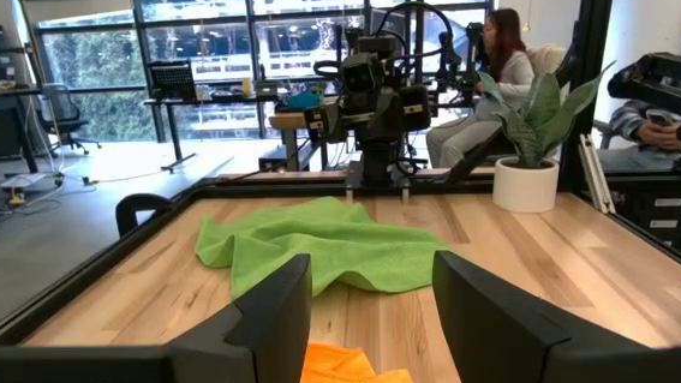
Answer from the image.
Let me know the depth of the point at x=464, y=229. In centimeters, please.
58.7 cm.
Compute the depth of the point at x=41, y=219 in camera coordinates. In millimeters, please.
3158 mm.
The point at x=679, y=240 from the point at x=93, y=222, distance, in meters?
3.468 m.
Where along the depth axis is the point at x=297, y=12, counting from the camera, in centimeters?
378.8 cm.
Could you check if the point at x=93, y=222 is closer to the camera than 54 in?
No.
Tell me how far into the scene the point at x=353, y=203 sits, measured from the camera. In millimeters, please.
715 mm.
